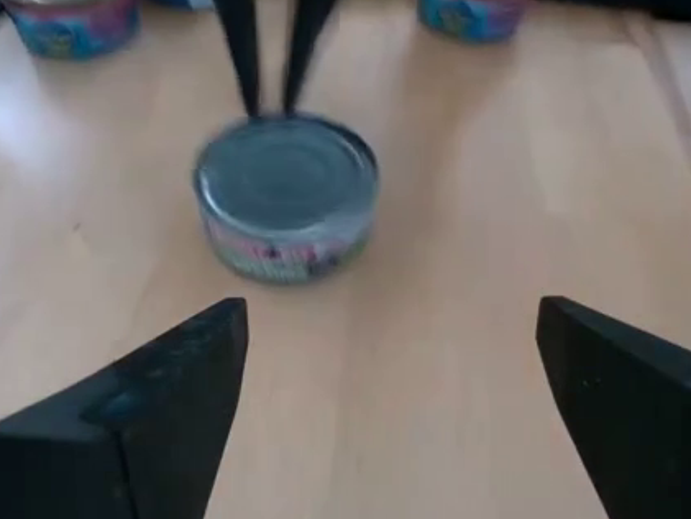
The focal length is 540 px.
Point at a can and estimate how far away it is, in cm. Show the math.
Location: (286, 181)
Opposite edges: (197, 198), (375, 198)
Size in pixels = 375 - 197 = 178 px
Real size: about 7.7 cm
Distance = focal length * real size / size in pixels = 540 * 7.7 / 178 = 23.4 cm
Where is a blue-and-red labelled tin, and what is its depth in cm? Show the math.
Location: (473, 10)
Opposite edges: (419, 3), (530, 0)
Size in pixels = sqrt((530 - 419)^2 + (3 - 0)^2) = 111 px
Real size: about 7.9 cm
Distance = focal length * real size / size in pixels = 540 * 7.9 / 111 = 38.4 cm
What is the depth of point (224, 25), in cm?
22.6
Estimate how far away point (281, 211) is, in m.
0.23
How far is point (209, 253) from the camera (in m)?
0.26
